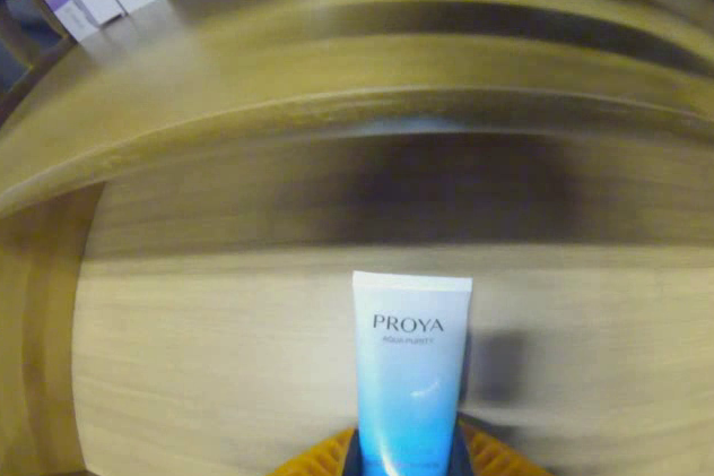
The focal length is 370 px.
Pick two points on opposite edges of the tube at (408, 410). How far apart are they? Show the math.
True size ≈ 3.4 cm
Endpoints: (358, 410), (458, 410)
Size in the image = 458 − 358 = 100 px
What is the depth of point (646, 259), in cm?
15.3
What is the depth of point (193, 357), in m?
0.156
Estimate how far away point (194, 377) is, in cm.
15.4
